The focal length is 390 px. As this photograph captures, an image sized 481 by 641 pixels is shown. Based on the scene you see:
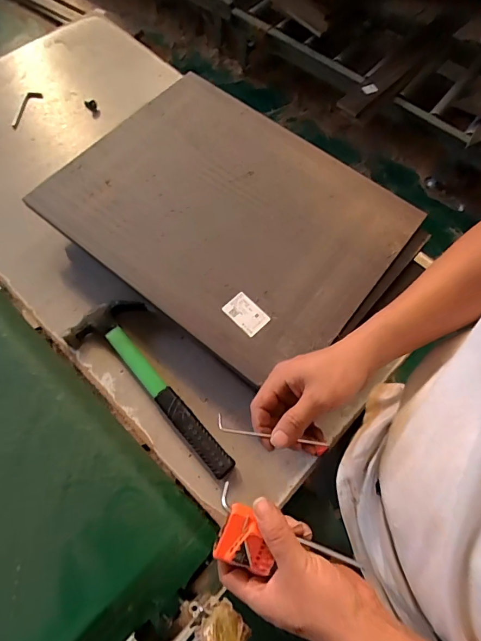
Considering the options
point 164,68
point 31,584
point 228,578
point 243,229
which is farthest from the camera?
point 164,68

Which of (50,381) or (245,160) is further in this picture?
(245,160)

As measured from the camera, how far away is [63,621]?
44.0 cm

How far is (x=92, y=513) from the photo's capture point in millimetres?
490

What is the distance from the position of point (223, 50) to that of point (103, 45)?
1503 mm

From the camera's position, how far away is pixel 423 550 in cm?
32.9

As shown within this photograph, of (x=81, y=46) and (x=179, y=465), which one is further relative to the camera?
(x=81, y=46)

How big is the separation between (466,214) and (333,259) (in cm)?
149.3

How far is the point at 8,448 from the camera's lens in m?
0.522

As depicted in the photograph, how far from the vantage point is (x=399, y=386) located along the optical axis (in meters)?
0.534

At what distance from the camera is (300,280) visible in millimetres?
576

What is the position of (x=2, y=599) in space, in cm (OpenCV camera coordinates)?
(-27.4, 32.2, 44.9)

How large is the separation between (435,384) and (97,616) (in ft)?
1.472

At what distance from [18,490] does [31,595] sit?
121 mm

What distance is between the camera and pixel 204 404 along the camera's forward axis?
0.584 metres

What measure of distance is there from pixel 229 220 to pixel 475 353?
401 mm

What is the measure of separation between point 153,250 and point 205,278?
0.091 meters

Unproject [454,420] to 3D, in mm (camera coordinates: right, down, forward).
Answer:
(176, 83, 320)

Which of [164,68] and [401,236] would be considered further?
[164,68]

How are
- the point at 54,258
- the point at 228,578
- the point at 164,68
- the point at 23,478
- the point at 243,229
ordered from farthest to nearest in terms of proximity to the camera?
1. the point at 164,68
2. the point at 54,258
3. the point at 243,229
4. the point at 23,478
5. the point at 228,578

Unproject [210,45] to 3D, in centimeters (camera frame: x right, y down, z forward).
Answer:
(-16.7, -154.7, 219.3)

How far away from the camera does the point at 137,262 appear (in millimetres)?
564

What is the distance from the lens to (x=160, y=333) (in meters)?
0.626
